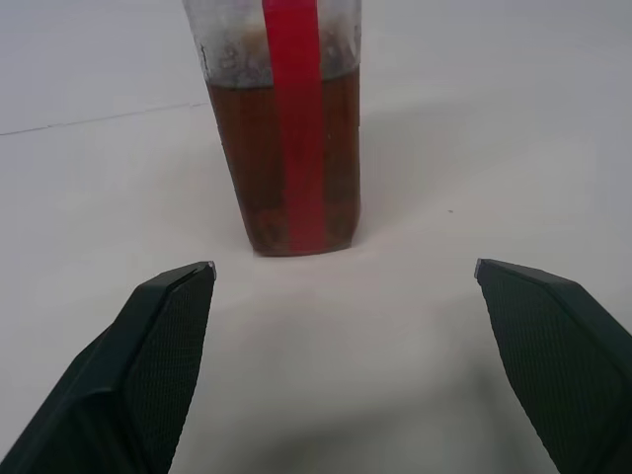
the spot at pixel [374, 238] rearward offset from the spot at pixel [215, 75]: 43 millimeters.
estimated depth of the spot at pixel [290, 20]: 102 millimeters.
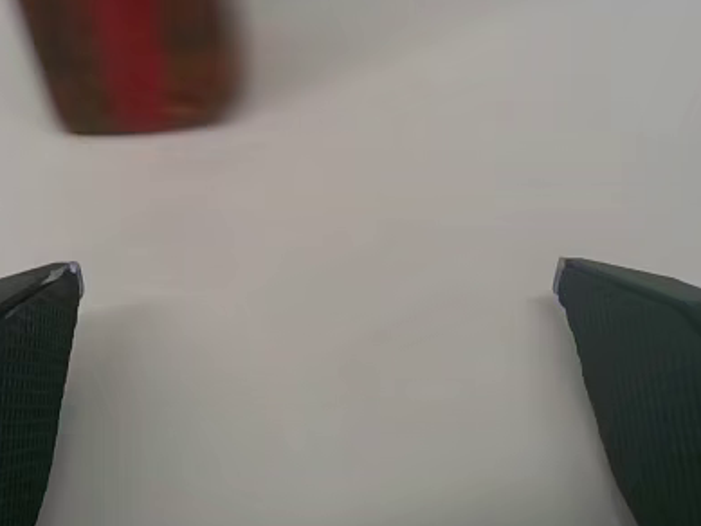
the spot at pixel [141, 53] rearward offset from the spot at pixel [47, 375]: 55 millimeters.
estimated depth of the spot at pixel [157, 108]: 149 millimeters.
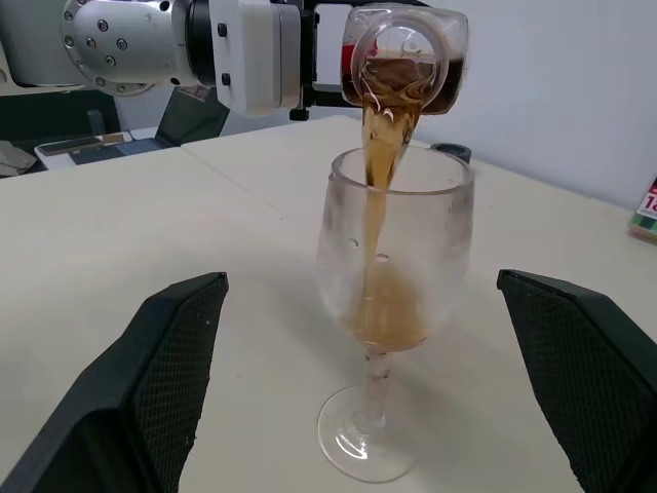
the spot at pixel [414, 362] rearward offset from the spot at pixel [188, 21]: 86 millimeters.
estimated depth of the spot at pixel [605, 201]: 603 millimeters.
